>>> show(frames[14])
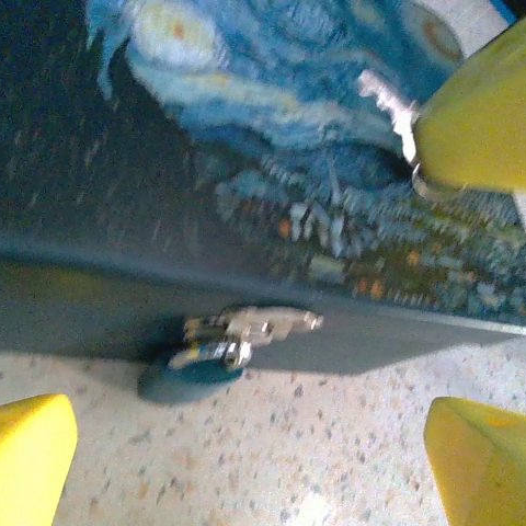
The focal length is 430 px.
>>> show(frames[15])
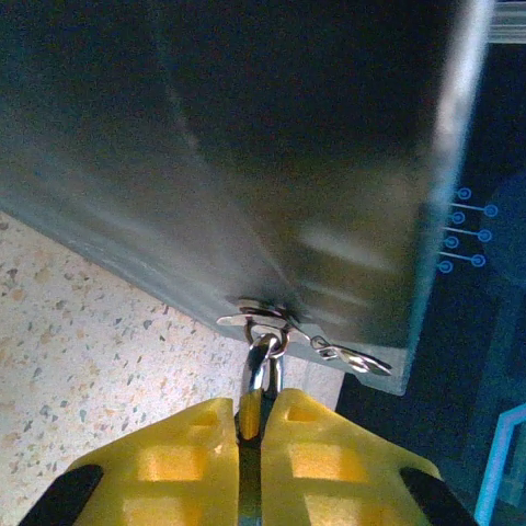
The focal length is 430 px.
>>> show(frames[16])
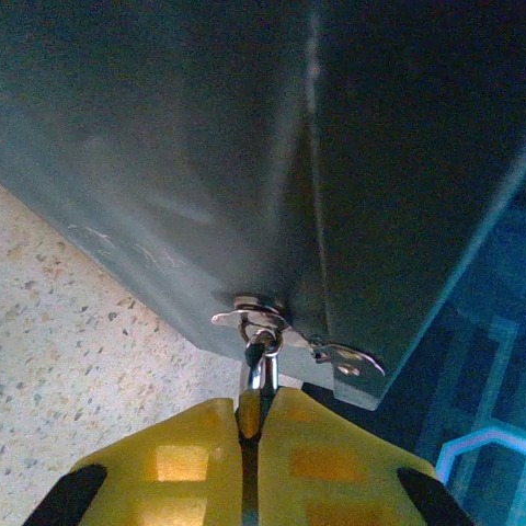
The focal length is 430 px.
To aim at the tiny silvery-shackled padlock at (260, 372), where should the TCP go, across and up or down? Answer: 0.2cm right and 0.7cm up
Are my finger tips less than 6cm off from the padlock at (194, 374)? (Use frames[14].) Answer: Yes
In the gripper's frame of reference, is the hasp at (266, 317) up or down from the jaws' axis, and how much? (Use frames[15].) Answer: 1.7cm up
